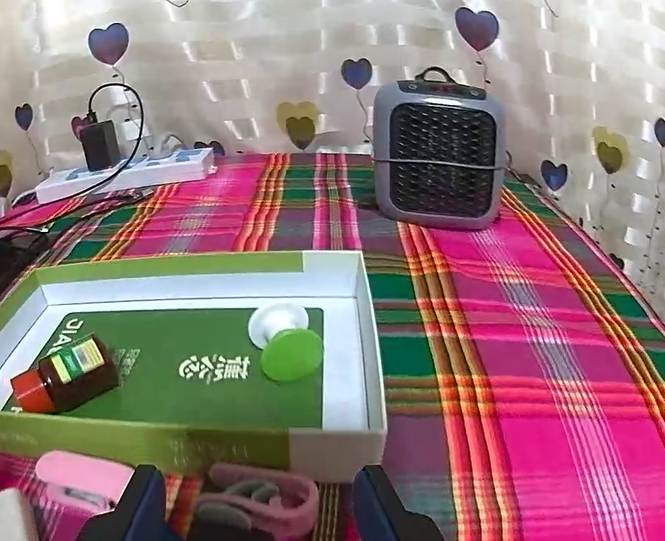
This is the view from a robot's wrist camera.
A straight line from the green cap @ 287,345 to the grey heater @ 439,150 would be 237 mm long.
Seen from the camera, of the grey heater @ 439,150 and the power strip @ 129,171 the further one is the power strip.
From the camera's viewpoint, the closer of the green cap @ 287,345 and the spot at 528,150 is the green cap @ 287,345.
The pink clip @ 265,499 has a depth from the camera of 153 mm.
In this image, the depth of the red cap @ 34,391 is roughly 177 mm.
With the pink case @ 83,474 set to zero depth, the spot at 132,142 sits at 466 mm.
